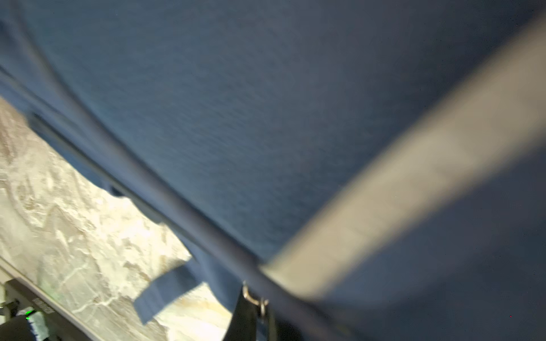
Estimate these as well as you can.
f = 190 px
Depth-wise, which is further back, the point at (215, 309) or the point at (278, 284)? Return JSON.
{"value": "point at (215, 309)"}
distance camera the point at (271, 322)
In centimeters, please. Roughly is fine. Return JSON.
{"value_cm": 6}
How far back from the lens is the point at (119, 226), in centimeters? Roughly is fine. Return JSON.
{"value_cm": 20}
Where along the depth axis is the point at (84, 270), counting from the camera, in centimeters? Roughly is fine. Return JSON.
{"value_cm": 23}
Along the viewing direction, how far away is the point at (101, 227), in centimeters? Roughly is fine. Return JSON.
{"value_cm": 21}
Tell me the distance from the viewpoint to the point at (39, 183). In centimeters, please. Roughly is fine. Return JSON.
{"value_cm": 26}
